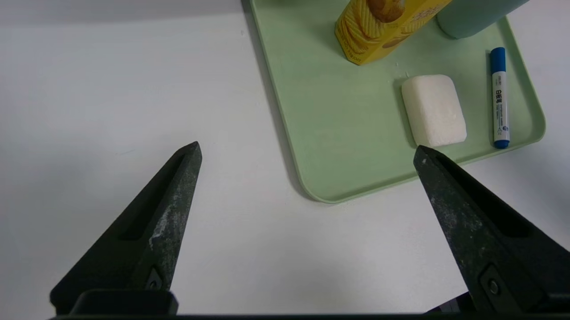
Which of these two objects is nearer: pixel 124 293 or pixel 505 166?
pixel 124 293

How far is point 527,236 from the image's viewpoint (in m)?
0.08

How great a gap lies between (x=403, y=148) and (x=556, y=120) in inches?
11.19

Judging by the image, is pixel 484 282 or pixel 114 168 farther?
pixel 114 168

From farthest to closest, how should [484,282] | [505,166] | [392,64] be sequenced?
[505,166]
[392,64]
[484,282]

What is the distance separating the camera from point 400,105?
1.132 feet

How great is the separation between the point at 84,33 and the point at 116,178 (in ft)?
0.46

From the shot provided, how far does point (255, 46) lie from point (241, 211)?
0.575 ft

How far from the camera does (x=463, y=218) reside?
0.09 meters

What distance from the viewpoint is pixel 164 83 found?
0.27 m

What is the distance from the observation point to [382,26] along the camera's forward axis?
0.27 m

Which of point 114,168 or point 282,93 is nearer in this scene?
point 114,168

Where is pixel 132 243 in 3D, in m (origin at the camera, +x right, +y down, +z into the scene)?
(-0.038, 0.020, 0.071)

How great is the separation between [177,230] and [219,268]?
0.18 m

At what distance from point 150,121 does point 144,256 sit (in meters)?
0.22

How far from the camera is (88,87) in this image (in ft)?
0.83

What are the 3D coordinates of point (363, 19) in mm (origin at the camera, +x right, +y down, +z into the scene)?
(80, -144, 287)

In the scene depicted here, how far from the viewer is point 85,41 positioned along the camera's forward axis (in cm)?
26.0

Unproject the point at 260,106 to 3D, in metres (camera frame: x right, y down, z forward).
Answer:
(-0.025, -0.057, 0.297)

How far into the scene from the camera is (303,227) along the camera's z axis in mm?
286

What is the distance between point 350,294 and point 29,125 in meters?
0.33

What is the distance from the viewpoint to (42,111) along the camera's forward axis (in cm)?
24.0

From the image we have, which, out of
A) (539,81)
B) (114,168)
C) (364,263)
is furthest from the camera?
(539,81)
